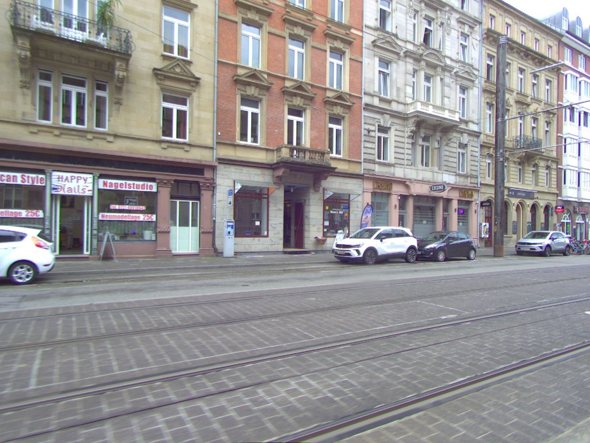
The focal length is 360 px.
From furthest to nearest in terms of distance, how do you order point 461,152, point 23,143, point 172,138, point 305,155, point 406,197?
point 461,152 → point 406,197 → point 305,155 → point 172,138 → point 23,143

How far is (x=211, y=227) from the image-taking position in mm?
16482

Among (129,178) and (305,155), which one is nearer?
(129,178)

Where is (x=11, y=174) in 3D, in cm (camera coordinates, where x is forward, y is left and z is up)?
(1246, 1010, 162)

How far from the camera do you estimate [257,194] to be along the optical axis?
17720 millimetres

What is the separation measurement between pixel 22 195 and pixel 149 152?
7643mm

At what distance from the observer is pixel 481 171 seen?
28.1 metres

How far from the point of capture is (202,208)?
16.2m

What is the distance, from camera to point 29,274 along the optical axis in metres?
8.97

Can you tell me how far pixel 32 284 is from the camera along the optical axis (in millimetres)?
8663

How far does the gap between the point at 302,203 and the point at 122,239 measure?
9.21 metres

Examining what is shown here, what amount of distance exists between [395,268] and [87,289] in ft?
32.2

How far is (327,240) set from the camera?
65.7ft

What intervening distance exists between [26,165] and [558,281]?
56.8ft

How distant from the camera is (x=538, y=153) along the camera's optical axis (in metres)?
32.3

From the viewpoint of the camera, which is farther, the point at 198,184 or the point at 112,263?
the point at 198,184

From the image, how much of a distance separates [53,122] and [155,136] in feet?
12.0

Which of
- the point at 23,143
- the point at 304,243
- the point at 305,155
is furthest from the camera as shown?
the point at 304,243

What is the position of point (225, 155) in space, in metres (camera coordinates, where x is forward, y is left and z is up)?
(16.63, 3.24, 2.90)

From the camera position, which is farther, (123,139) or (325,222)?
(325,222)

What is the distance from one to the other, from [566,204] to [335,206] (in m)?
26.4

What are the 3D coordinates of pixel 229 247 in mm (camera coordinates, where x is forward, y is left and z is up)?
(16121, 2959, -1110)

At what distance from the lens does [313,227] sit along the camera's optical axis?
19.6m
